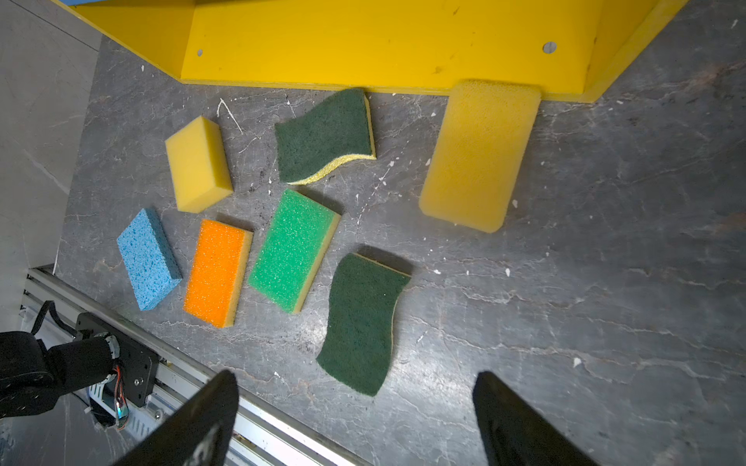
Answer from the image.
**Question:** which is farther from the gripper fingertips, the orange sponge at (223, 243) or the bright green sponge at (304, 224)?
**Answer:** The orange sponge.

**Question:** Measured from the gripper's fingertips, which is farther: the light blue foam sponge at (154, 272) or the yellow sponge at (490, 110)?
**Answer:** The light blue foam sponge.

